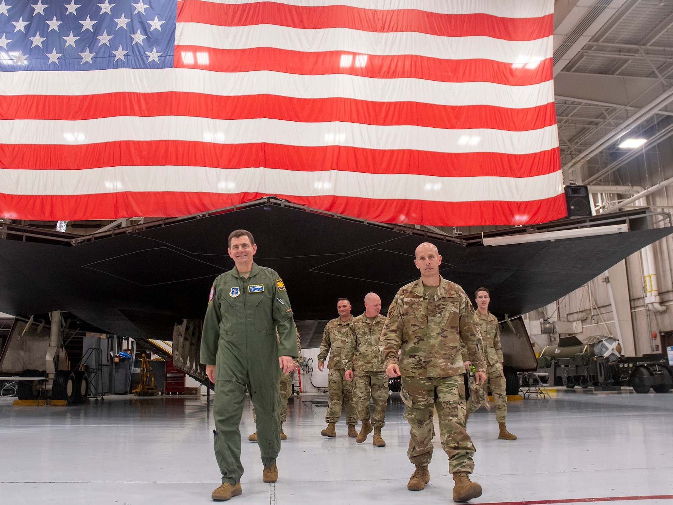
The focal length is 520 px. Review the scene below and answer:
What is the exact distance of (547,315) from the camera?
1385 inches

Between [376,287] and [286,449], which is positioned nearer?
[286,449]

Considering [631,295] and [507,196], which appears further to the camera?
[631,295]

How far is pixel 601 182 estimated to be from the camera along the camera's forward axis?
27790 millimetres

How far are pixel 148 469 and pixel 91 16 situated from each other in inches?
383

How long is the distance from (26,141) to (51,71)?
5.05 feet

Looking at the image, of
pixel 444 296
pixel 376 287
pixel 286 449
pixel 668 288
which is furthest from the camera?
pixel 668 288

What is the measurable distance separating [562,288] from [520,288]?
137 cm

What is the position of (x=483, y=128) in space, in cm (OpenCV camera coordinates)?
(300, -252, 1076)

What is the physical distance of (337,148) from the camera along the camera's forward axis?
10120 millimetres

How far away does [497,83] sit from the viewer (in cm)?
1114

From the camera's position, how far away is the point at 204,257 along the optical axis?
35.3 feet

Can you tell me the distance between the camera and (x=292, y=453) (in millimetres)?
5226

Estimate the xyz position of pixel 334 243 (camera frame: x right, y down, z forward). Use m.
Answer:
(-0.04, -0.18, 10.34)

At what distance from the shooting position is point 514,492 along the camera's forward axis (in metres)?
3.28

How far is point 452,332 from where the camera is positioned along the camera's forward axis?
372cm

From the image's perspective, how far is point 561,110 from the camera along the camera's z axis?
911 inches

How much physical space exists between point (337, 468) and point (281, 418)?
2.84 metres

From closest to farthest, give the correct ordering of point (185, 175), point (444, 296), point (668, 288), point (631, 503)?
1. point (631, 503)
2. point (444, 296)
3. point (185, 175)
4. point (668, 288)

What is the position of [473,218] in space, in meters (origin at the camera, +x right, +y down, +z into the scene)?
(2.68, -0.66, 10.29)

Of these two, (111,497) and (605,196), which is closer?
(111,497)

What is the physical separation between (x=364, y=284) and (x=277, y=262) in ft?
8.66

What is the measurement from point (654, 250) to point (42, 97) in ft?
83.8
